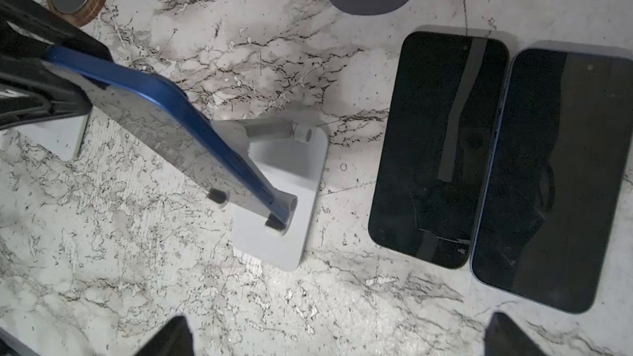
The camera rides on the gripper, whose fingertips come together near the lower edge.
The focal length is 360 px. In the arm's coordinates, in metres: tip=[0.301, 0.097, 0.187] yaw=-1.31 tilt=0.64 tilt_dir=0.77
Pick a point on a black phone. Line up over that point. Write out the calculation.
Black phone: pixel (568, 112)
Where the gripper would land: (410, 228)
Error right in the image: about 0.097 m
Error up in the image: about 0.070 m
Image right, in the arm's axes = (cos(yaw), sin(yaw)) = (cos(-1.31), sin(-1.31)) = (0.258, -0.966)
Image up, in the arm's axes = (-sin(yaw), cos(yaw)) = (0.966, 0.258)
Move = error right * image right + error up * image up = 0.097 * (0.258, -0.966) + 0.070 * (0.966, 0.258) = (0.093, -0.076) m
New position = tip + move = (0.301, 0.097) + (0.093, -0.076) = (0.394, 0.021) m
Distance to move = sqrt(0.093^2 + (-0.076)^2) = 0.120 m
Lined up to begin with (within 0.02 m)? 0.120 >= 0.02, so no
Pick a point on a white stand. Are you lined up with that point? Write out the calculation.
White stand: pixel (288, 160)
Where the gripper would land: (410, 228)
Error right in the image: about -0.094 m
Error up in the image: about 0.045 m
Image right, in the arm's axes = (cos(yaw), sin(yaw)) = (cos(-1.31), sin(-1.31)) = (0.258, -0.966)
Image up, in the arm's axes = (-sin(yaw), cos(yaw)) = (0.966, 0.258)
Move = error right * image right + error up * image up = -0.094 * (0.258, -0.966) + 0.045 * (0.966, 0.258) = (0.019, 0.102) m
New position = tip + move = (0.301, 0.097) + (0.019, 0.102) = (0.320, 0.199) m
Distance to move = sqrt(0.019^2 + 0.102^2) = 0.104 m
Lined up (within 0.02 m)? 0.104 >= 0.02, so no
